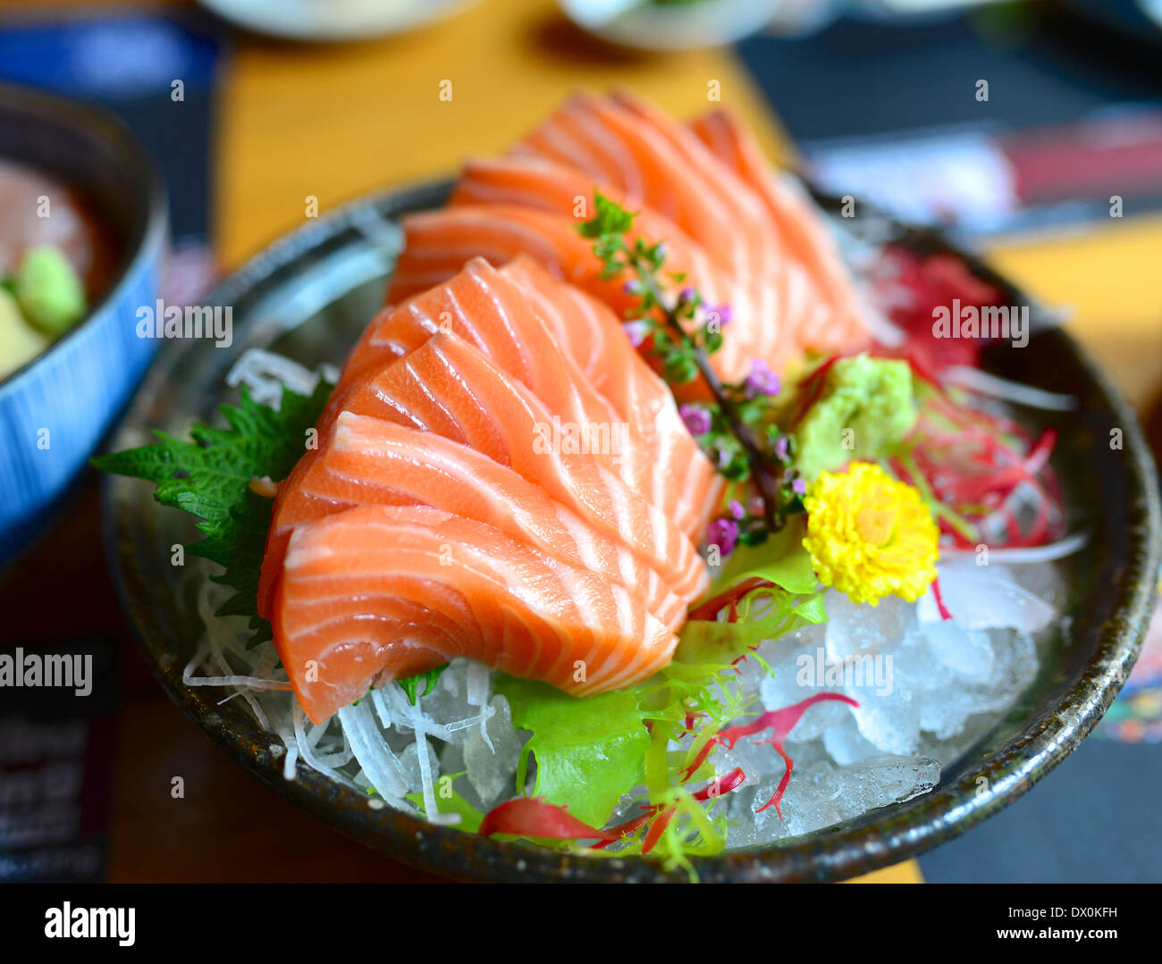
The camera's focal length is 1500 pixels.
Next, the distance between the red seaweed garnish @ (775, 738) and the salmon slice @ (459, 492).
about 0.066 metres
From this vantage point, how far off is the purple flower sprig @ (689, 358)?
about 0.253 metres
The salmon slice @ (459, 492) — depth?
about 0.227 metres
